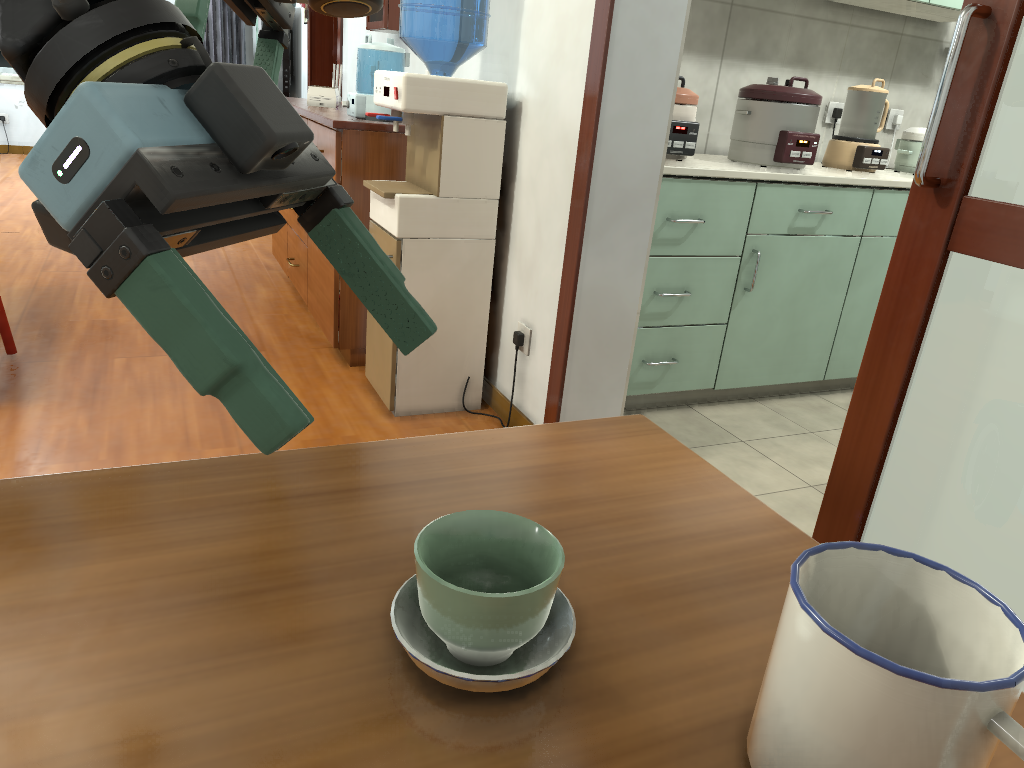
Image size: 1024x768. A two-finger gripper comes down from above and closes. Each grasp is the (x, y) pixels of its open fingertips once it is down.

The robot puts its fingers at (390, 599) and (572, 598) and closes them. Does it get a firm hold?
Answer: Yes

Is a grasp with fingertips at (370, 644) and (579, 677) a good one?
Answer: No

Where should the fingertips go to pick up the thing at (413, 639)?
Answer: [[386, 601], [580, 621]]

